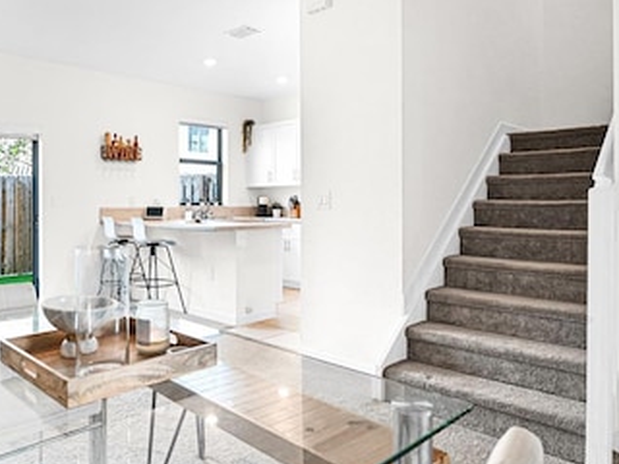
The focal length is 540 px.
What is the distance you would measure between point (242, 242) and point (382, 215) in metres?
1.70

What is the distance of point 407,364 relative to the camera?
334 centimetres

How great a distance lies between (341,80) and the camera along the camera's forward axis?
11.9 feet

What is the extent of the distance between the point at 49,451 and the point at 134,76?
500 cm

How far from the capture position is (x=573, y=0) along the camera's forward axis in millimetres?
4891

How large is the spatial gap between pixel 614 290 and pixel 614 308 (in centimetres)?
8

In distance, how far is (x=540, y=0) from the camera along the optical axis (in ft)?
16.3

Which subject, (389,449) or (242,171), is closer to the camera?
(389,449)

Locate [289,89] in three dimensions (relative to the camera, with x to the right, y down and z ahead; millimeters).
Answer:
(-302, -1824, 6859)

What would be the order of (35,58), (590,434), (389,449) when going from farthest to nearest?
(35,58)
(590,434)
(389,449)

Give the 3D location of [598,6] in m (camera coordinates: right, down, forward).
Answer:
(2.26, -1.84, 4.82)

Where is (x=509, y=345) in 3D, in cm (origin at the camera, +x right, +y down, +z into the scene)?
(99, 58, 310)

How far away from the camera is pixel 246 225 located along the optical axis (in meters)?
4.91

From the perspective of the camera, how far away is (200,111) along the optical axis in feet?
21.7

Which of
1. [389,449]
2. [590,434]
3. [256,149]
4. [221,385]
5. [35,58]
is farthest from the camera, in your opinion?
[256,149]

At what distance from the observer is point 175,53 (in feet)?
16.5

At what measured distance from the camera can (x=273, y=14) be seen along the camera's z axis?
4231 millimetres

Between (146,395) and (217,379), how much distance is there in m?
0.24

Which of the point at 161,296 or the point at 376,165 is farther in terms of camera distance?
the point at 161,296

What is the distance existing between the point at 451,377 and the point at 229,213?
452 cm

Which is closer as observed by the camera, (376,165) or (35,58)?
(376,165)

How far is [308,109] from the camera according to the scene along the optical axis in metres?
3.78

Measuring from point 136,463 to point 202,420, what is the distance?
10.4 inches
